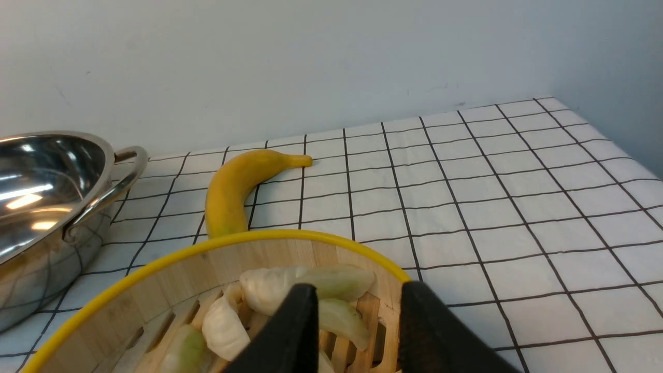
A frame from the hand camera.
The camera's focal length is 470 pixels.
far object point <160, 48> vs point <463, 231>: point <160, 48>
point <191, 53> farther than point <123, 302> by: 24.0 cm
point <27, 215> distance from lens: 48.6 cm
